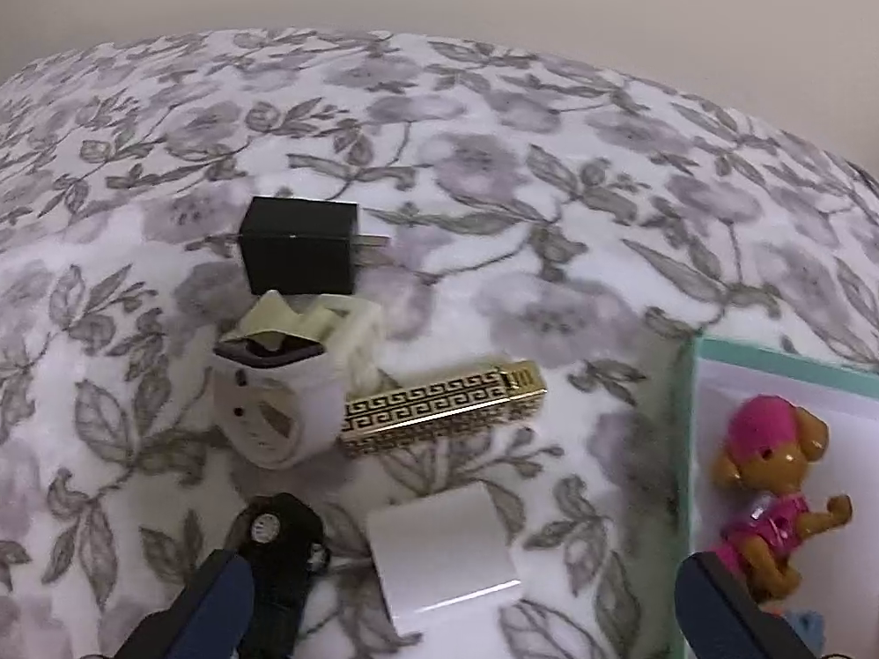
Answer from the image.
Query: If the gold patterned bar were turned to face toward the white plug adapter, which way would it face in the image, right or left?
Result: left
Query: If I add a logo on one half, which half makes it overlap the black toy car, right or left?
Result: left
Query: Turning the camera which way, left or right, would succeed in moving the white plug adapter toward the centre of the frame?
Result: left
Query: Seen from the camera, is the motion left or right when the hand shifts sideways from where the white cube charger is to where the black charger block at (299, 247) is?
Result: left
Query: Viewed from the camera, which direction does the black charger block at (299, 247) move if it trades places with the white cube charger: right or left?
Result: right
